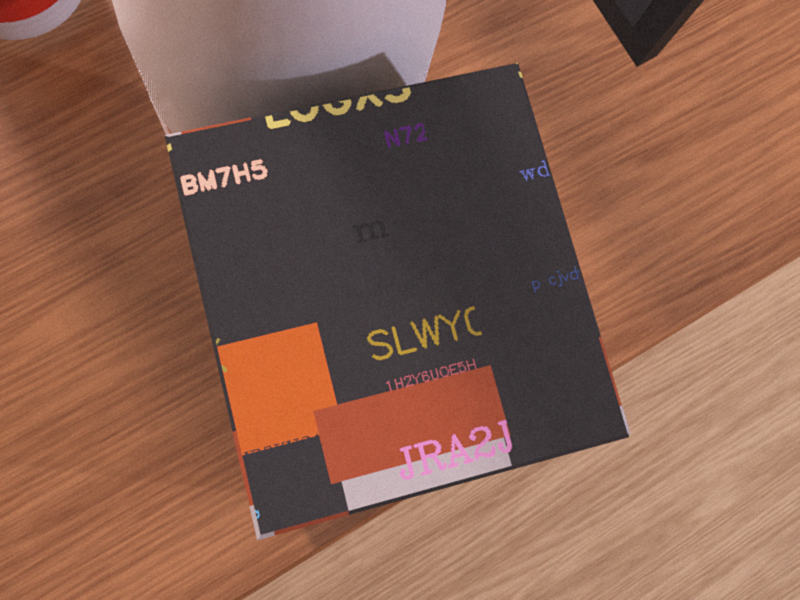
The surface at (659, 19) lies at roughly 25.2 cm from the camera.
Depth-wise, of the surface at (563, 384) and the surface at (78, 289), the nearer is the surface at (563, 384).
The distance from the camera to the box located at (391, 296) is 16.3 cm.
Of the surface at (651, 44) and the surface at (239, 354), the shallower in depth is the surface at (239, 354).
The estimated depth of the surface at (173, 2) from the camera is 16.9 cm.
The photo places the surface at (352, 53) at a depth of 17.7 cm.
